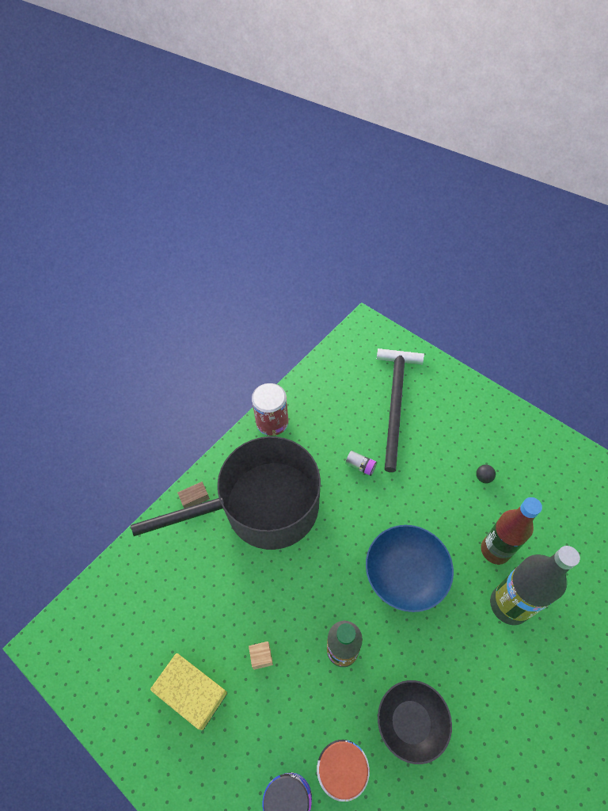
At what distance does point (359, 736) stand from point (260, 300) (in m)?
1.91

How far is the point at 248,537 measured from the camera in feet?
3.67

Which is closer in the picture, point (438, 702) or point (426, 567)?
point (438, 702)

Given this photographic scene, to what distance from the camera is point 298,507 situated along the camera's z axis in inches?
47.24

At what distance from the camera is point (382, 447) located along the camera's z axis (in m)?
1.27

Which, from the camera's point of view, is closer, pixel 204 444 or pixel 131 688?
pixel 131 688

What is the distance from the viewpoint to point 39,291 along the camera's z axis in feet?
8.62

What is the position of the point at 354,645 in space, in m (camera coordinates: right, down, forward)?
(0.082, 0.390, 0.935)

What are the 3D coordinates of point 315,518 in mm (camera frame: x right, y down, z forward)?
(23, 229, 1170)

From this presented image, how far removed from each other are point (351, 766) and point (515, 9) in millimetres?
2861

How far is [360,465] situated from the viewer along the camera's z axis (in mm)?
1220

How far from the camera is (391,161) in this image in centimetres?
306.6

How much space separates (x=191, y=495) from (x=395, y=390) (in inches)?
20.12

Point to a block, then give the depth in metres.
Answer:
(193,495), 1.196 metres

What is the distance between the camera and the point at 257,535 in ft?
3.57

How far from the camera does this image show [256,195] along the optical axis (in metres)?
2.94

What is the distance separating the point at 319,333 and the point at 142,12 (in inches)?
104.56

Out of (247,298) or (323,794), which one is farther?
(247,298)
